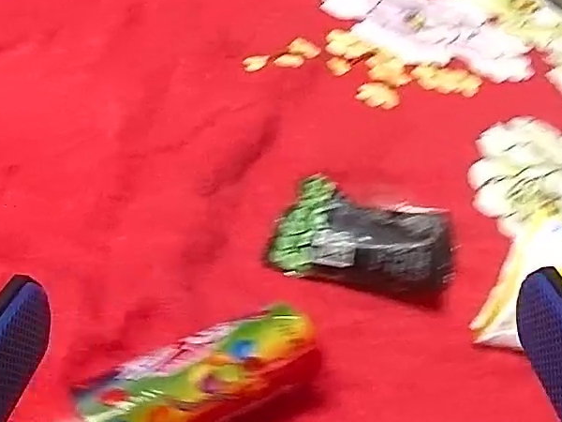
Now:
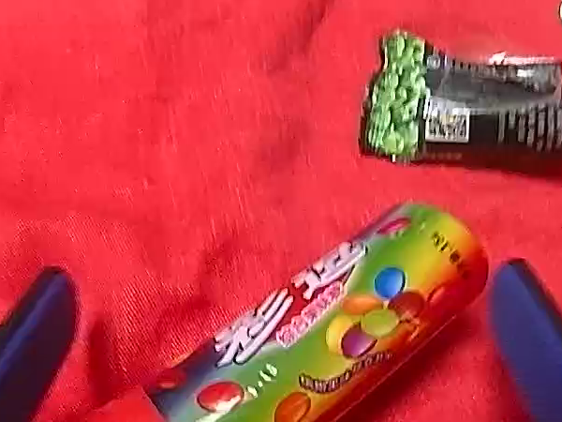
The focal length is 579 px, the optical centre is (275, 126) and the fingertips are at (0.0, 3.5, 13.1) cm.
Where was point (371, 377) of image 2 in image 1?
[222, 409]
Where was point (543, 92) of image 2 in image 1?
[418, 237]
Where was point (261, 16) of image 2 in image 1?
[209, 149]
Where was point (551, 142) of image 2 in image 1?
[413, 276]
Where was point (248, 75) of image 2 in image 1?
[188, 193]
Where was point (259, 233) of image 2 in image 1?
[170, 306]
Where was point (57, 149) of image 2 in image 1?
[39, 221]
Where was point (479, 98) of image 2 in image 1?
[363, 236]
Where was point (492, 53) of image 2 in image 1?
[394, 201]
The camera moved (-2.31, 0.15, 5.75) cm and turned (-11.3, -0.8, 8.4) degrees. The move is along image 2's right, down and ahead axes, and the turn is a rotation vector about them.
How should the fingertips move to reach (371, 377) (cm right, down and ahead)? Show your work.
Same point in image 1: (222, 409)
Lens distortion: too large to triangulate
Depth by eye: about 10.4 cm
Right of the camera: about 1.9 cm
Down from the camera: about 4.9 cm
From the fingertips = (right, down, depth) - fingertips = (1.9, 4.9, 10.4) - (0.0, 3.5, 13.1) = (1.9, 1.4, -2.7) cm
Between the fingers? maybe
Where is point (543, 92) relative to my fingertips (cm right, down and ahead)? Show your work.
Same point in image 1: (418, 237)
Lens distortion: too large to triangulate
Depth by eye: about 17.6 cm
Right of the camera: about 8.9 cm
Down from the camera: about -1.1 cm
From the fingertips = (right, down, depth) - fingertips = (8.9, -1.1, 17.6) - (0.0, 3.5, 13.1) = (8.9, -4.6, 4.5) cm
Between the fingers? no
